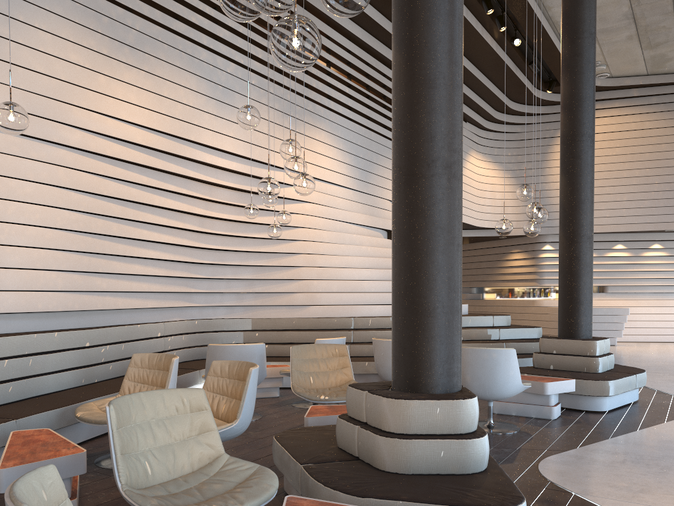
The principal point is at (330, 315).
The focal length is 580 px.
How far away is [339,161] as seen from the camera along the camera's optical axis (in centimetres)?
874

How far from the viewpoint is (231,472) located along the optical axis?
107 inches

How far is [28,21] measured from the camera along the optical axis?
471 centimetres

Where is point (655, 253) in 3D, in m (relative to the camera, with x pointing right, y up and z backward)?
(7.99, 1.52, -14.27)

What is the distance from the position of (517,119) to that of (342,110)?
23.2 feet

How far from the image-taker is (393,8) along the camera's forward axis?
10.0 feet

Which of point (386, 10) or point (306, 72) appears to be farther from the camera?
point (386, 10)

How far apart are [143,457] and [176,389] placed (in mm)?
379

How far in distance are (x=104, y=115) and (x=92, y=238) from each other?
1.13 meters

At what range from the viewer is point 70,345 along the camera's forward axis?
5.24 meters

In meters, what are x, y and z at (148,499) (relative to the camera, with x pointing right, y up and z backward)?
(-0.72, -0.72, -2.29)

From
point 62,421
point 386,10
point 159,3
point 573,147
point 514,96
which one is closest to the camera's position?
point 62,421

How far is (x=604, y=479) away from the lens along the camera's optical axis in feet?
12.5

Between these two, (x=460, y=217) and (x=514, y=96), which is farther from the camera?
(x=514, y=96)

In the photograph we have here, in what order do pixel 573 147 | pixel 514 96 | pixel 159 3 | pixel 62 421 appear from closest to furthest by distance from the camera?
pixel 62 421
pixel 159 3
pixel 573 147
pixel 514 96

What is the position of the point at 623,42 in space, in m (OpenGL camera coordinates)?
(5.74, 5.34, -11.35)

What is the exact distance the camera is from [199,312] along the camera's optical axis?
7643mm

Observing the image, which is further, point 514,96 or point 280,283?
point 514,96

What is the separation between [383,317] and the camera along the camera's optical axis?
832cm

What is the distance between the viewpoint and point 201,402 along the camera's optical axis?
286 centimetres

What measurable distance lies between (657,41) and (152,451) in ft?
41.8

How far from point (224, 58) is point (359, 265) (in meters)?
3.42

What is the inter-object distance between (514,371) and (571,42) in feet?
13.5
